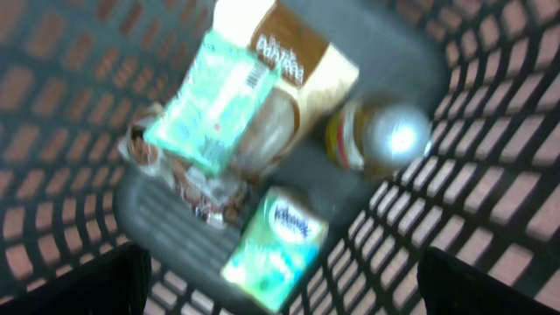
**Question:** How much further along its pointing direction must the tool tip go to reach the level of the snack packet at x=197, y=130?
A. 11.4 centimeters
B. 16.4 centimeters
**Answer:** B

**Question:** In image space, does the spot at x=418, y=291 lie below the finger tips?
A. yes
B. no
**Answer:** A

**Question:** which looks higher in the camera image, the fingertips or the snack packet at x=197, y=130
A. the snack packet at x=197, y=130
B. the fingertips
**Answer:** A

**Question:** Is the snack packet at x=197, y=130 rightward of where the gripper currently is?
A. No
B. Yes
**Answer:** A

